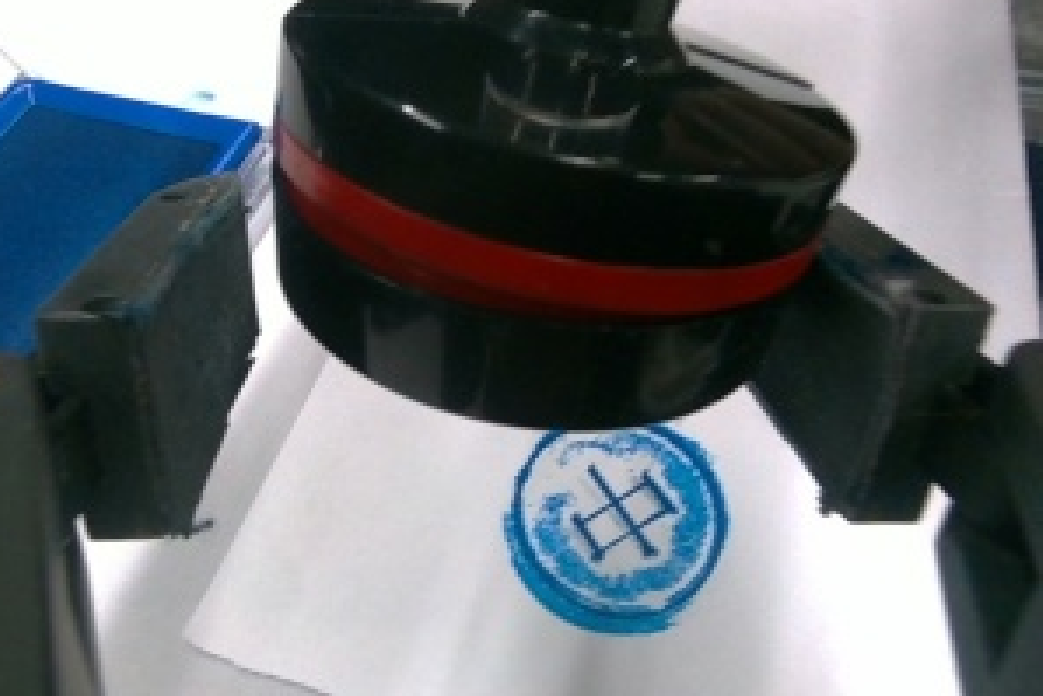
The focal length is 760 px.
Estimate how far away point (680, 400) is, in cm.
8.1
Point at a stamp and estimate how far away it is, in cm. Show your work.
Pixel: (617, 515)
Edges: (505, 529), (726, 529)
Span in pixels = 726 - 505 = 221 px
Real span ≈ 4.2 cm
Distance = focal length · real span / span in pixels = 760 · 4.2 / 221 = 14.4 cm
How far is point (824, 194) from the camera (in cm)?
7.4
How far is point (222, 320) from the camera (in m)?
0.093
